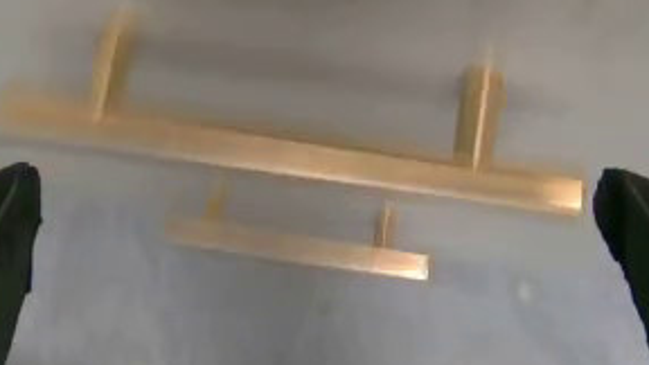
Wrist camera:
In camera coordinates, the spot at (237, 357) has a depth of 57.8 cm.
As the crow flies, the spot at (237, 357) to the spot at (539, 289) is 24.6 cm.
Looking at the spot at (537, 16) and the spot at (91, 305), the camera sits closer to the spot at (537, 16).
